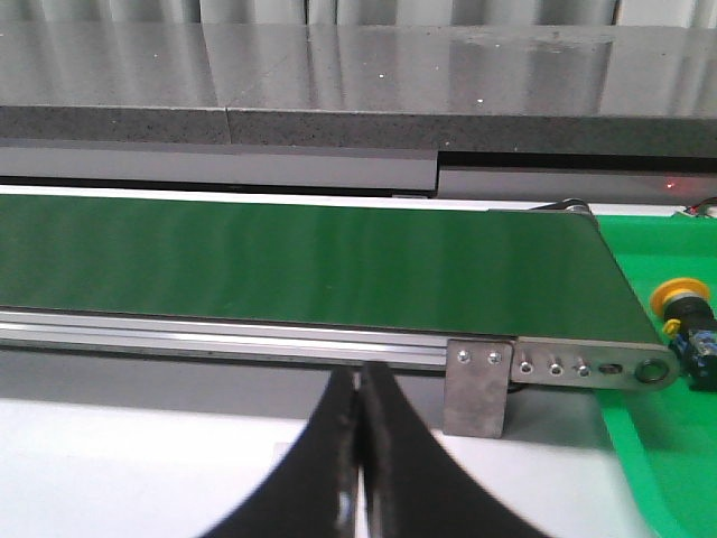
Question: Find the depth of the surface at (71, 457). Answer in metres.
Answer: Its depth is about 0.309 metres.

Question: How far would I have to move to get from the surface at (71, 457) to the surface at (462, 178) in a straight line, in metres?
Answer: Close to 0.440 metres.

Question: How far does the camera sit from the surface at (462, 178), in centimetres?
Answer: Roughly 59.4 centimetres from the viewpoint.

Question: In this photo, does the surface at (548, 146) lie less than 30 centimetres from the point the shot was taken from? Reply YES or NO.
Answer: NO.

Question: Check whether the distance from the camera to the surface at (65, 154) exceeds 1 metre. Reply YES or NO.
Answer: NO.

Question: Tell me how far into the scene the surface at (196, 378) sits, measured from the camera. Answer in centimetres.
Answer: Roughly 36.4 centimetres.

